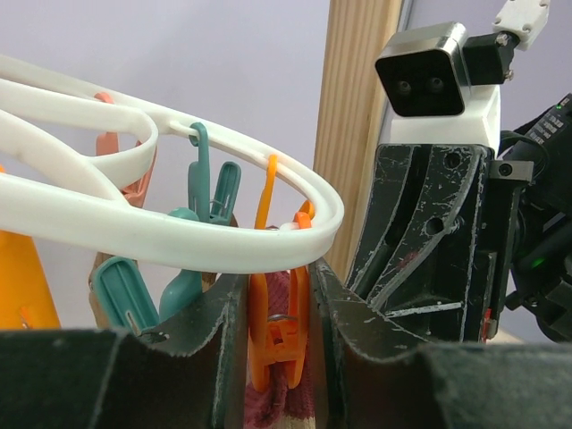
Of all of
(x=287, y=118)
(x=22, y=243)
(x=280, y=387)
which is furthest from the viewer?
(x=287, y=118)

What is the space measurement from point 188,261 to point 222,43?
51.6 cm

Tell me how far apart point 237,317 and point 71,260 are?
499 mm

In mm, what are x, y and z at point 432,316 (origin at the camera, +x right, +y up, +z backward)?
(72, -50, -190)

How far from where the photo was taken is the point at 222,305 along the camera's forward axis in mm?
95

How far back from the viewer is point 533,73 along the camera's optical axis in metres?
0.642

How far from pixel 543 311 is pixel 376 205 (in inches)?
5.80

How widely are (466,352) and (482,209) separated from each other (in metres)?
0.178

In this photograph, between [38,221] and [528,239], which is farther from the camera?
[528,239]

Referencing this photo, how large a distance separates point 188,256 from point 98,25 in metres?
0.464

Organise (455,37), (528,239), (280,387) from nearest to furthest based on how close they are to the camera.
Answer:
1. (280,387)
2. (455,37)
3. (528,239)

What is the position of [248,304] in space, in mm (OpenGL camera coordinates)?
(-12, -30, -128)

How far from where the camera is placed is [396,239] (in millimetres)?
190

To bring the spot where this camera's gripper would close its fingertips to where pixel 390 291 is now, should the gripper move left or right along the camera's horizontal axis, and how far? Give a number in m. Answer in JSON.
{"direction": "right", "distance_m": 0.048}

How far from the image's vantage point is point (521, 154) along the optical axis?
236 millimetres

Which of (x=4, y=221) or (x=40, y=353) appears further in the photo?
(x=4, y=221)

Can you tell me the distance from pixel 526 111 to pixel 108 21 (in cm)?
66.2

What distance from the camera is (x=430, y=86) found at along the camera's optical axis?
0.199 metres

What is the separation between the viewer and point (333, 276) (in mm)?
121

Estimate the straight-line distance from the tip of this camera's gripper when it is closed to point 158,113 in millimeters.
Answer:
100

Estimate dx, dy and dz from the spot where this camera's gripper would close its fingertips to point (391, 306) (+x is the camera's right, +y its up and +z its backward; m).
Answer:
(0.050, -0.022, -0.026)

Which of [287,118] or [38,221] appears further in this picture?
[287,118]

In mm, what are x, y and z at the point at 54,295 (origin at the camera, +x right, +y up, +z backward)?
(-317, -110, -518)

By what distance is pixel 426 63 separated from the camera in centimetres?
18.9

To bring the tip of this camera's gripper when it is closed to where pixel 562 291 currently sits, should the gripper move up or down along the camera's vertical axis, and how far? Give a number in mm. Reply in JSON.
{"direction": "down", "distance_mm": 29}

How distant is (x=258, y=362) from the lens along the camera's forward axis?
0.137 metres

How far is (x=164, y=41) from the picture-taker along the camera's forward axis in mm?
491
